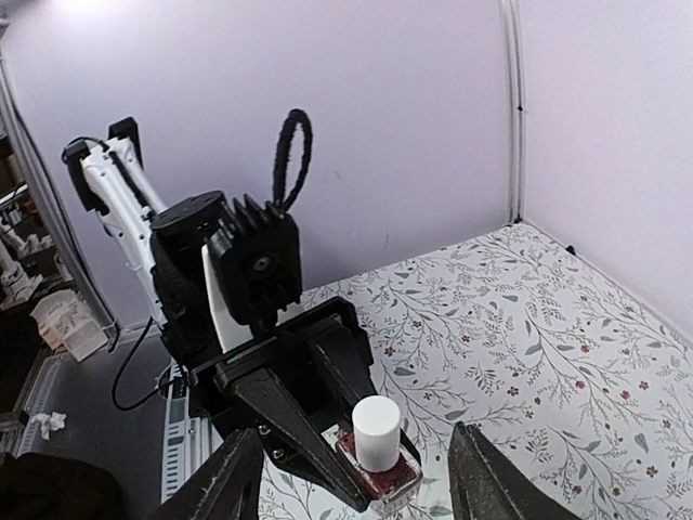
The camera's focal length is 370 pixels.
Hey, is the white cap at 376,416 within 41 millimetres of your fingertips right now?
yep
